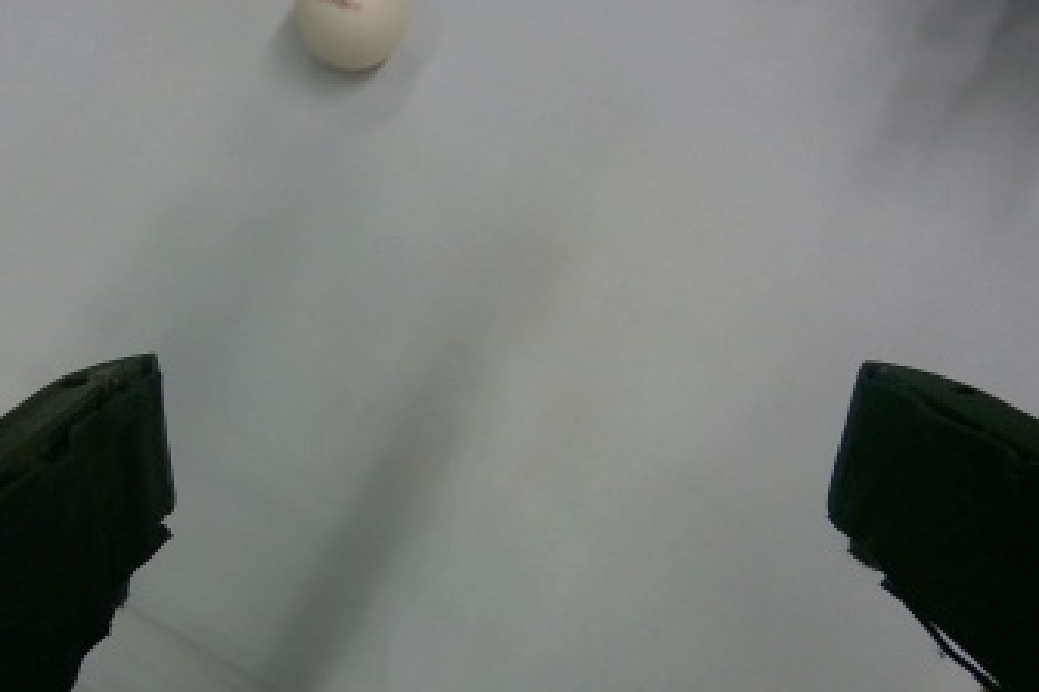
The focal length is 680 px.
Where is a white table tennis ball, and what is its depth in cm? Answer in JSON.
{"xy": [352, 38], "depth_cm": 22.8}
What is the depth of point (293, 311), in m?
0.241
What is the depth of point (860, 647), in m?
0.230
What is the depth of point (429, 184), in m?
0.250
